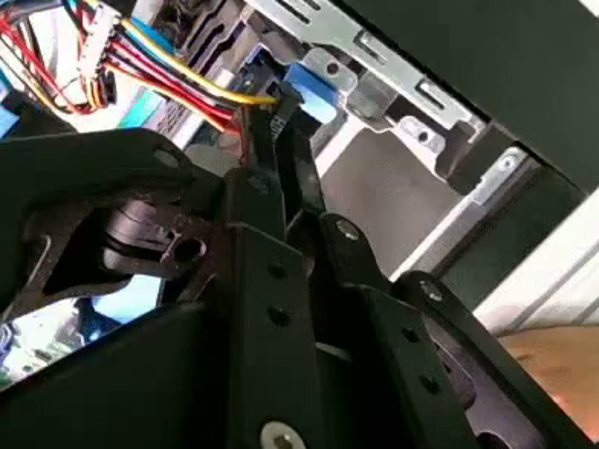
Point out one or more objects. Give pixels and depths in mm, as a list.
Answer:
- disk (309, 86): 166 mm

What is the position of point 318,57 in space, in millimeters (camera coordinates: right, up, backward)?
(5, 46, -166)

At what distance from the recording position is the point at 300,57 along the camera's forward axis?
166mm

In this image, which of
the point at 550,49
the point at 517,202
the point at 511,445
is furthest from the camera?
the point at 517,202

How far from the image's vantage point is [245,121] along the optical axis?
0.493ft

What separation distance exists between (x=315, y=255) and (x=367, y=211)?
14.7cm

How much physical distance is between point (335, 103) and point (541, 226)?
0.241 feet

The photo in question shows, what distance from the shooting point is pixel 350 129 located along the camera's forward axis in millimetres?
182

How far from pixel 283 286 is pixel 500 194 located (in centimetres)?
11.5

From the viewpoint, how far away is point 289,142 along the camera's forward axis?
15.5cm

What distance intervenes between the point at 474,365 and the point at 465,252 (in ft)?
0.267

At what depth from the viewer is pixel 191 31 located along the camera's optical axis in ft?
0.851

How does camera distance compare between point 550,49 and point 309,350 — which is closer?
point 309,350

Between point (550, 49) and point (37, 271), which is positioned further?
point (550, 49)

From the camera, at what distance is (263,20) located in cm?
18.6

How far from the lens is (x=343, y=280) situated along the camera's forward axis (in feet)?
0.369

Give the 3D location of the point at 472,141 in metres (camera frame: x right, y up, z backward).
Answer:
(0.049, 0.024, -0.178)

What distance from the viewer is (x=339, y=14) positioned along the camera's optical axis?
151mm
